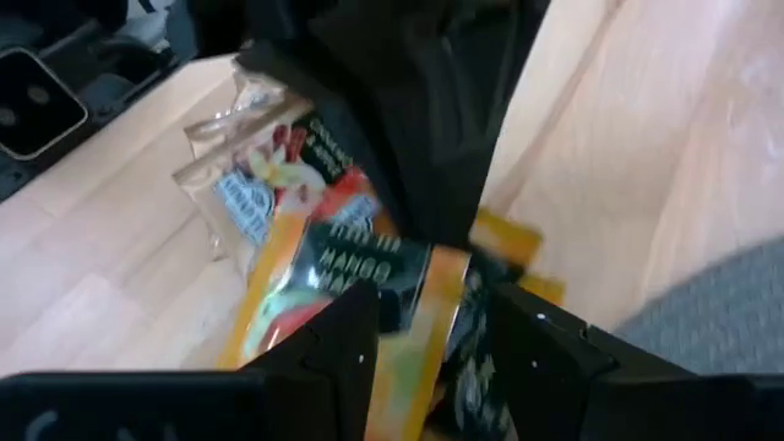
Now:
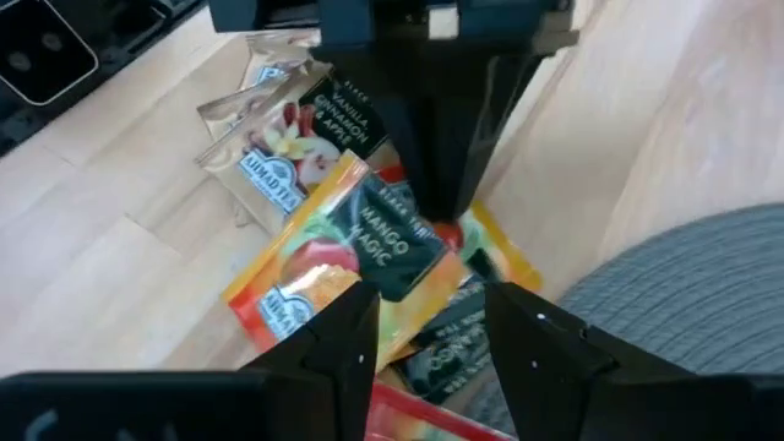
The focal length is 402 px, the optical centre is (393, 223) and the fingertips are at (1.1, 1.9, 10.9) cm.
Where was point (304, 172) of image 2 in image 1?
[284, 202]
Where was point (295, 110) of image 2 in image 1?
[286, 134]
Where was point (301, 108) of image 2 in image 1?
[293, 131]
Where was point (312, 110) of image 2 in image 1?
[304, 134]
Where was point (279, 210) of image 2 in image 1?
[250, 242]
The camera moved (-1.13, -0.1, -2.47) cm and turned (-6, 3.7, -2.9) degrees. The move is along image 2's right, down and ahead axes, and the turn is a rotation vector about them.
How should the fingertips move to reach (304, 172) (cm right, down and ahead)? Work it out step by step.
Same point in image 1: (284, 202)
Lens distortion: small
Corrected for the turn = (284, 202) rotated by (6, -3.7, 2.9) degrees = (256, 152)
Parallax in x = 256 − 304 = -48 px
Pixels from centre = 256 − 393 = -137 px
Depth = (focal length × move right − pixels from centre × move ahead) ÷ parallax = (402 × (-1.13) − (-137) × (-2.47)) ÷ (-48) = (-454.26 − 338.39) ÷ (-48) = -792.65 ÷ (-48) = 16.5 cm
Right of the camera = (x − centre x) × depth ÷ focal length = (304 − 393) × 16.5 ÷ 402 = -3.7 cm
Down from the camera = (y − centre y) × depth ÷ focal length = (172 − 223) × 16.5 ÷ 402 = -2.1 cm
From the fingertips = (right, down, depth) − fingertips = (-3.7, -2.1, 16.5) − (1.1, 1.9, 10.9) = (-4.8, -4.0, 5.6) cm
If I closed now, would that point be between the fingertips? no
